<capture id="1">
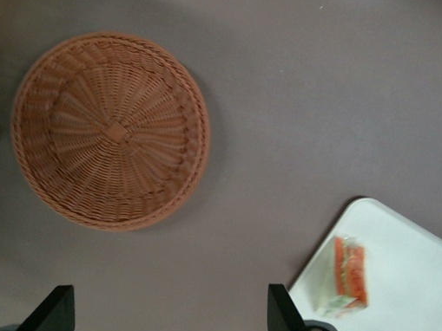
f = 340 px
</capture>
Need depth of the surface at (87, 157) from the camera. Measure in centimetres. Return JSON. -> {"value_cm": 53.6}
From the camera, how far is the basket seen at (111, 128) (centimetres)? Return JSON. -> {"value_cm": 52.6}
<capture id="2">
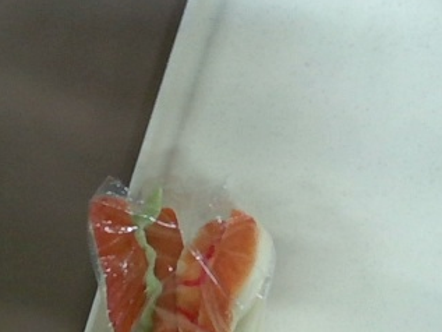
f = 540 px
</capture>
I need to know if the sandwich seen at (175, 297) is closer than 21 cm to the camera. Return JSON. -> {"value": true}
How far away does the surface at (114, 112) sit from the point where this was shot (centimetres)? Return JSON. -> {"value_cm": 22.0}
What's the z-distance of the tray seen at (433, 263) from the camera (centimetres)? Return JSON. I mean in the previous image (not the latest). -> {"value_cm": 58.4}
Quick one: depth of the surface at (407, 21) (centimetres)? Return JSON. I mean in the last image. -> {"value_cm": 19.4}
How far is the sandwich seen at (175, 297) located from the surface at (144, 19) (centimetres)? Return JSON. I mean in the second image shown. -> {"value_cm": 11.2}
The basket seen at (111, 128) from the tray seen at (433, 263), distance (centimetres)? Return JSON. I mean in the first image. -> {"value_cm": 58.4}
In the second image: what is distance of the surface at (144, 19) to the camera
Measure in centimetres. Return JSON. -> {"value_cm": 20.8}
